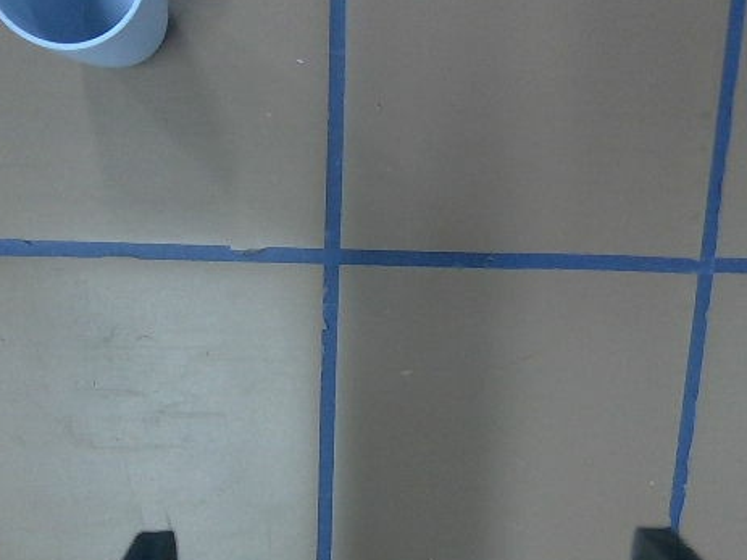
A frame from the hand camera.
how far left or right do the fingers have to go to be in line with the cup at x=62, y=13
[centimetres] 17.8 centimetres to the left
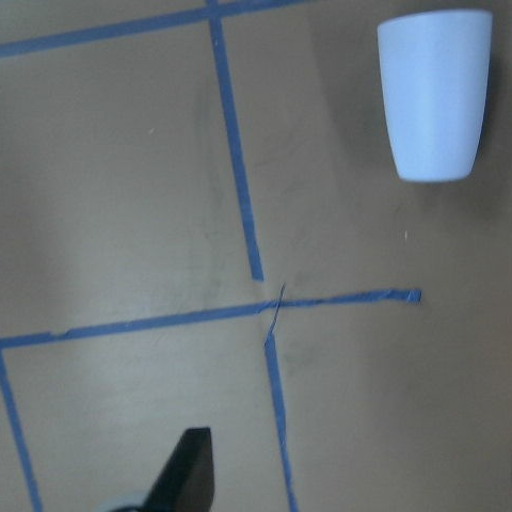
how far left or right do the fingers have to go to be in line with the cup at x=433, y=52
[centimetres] 5.5 centimetres to the right
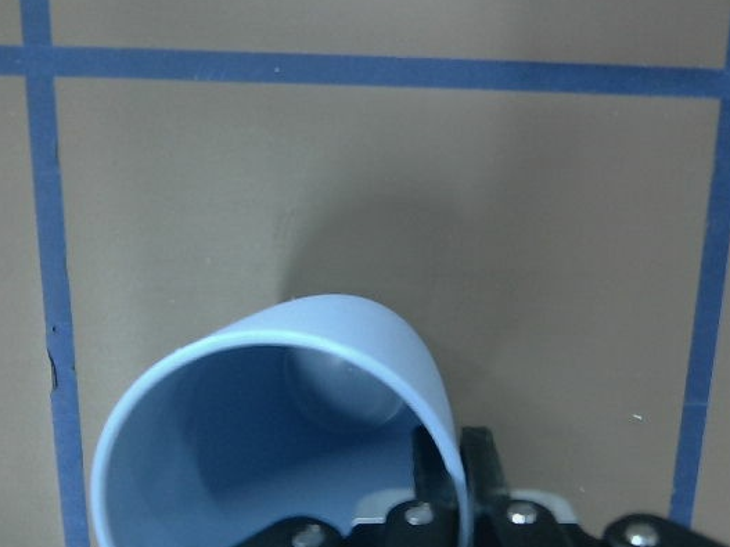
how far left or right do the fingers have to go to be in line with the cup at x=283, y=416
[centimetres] 5.6 centimetres to the left
